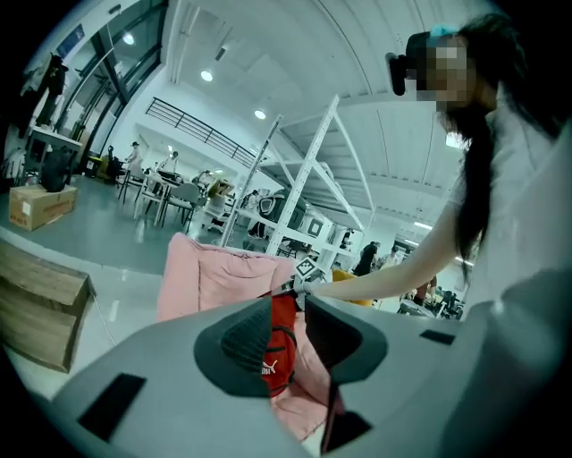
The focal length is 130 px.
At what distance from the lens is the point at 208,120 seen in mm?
3996

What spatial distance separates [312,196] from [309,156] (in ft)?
2.432

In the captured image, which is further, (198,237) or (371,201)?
(198,237)

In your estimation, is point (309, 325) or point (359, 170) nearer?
point (309, 325)

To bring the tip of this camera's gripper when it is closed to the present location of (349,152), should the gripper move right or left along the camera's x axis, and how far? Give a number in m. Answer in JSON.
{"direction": "right", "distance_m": 0.532}

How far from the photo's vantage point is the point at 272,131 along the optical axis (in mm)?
1032

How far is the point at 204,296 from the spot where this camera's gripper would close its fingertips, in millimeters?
504

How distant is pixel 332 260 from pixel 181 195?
2.750 meters

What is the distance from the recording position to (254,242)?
1.945 meters

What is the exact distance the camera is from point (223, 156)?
16.188 ft

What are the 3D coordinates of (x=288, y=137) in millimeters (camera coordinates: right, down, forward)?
(8, -891, 1159)

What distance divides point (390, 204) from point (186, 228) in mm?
5078

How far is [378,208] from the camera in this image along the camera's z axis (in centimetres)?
386.4

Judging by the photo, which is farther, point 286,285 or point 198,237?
point 198,237

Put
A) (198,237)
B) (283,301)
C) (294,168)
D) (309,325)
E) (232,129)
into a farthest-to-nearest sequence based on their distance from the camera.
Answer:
(232,129) > (198,237) > (294,168) > (283,301) > (309,325)

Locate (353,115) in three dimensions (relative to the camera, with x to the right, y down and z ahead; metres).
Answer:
(0.937, -1.610, 1.464)

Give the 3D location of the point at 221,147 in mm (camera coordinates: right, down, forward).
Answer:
(-2717, -3374, 4717)

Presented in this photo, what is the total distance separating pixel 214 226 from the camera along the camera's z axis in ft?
9.455

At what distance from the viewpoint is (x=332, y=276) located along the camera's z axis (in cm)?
103.6

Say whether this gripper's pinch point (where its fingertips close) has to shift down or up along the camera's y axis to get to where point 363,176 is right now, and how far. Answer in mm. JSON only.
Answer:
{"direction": "up", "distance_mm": 627}

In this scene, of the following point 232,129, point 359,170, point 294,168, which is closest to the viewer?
point 294,168

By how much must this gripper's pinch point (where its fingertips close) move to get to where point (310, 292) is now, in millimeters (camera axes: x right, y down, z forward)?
(64, 146, 283)

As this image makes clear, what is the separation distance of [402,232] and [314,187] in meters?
4.876

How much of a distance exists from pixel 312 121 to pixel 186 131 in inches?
219.64

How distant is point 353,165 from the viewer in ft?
3.805

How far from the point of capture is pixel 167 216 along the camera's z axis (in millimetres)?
2281

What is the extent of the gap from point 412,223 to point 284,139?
4.351 meters
